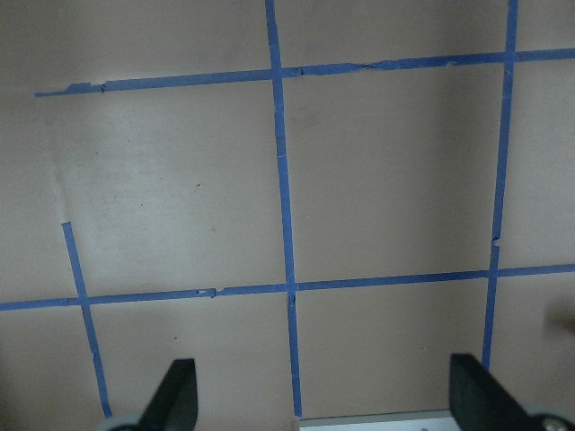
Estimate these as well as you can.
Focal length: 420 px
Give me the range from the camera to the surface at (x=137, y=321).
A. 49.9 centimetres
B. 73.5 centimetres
A.
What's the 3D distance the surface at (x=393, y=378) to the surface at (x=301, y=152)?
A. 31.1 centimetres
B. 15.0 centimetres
A.
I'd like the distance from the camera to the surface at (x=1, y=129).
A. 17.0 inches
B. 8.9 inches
A.
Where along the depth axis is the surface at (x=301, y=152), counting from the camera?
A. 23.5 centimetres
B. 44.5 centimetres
B.
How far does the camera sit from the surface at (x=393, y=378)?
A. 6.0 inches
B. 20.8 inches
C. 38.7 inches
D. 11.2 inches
B.
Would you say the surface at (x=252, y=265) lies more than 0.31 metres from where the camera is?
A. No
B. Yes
B.
